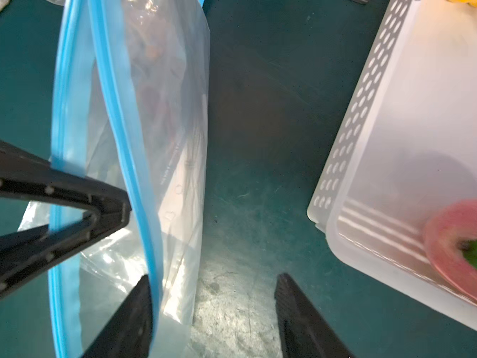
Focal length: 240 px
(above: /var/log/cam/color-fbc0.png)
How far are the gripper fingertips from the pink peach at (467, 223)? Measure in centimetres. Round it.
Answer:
About 23 cm.
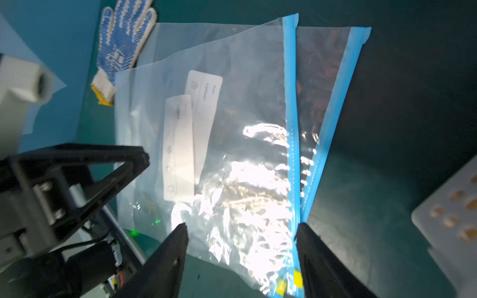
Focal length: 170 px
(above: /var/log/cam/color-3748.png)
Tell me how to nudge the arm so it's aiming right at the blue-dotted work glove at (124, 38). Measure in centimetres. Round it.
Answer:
Left: 22 cm, up: 11 cm.
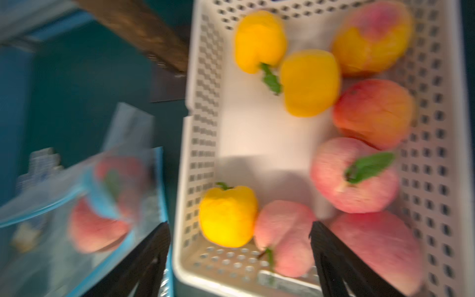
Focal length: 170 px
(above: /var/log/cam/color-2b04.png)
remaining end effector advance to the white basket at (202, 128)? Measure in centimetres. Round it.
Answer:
About 15 cm.
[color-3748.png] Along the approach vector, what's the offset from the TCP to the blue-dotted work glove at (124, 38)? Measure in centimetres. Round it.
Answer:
About 30 cm.
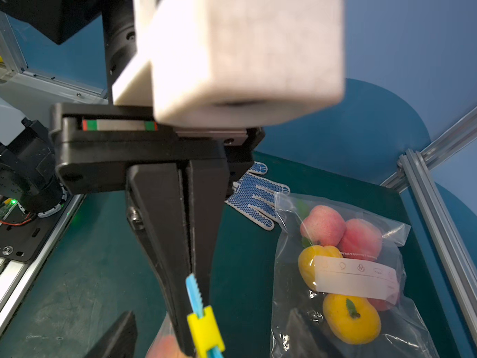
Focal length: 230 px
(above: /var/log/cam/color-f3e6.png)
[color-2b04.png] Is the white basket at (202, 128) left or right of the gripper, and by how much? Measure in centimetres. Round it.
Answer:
Left: 5 cm.
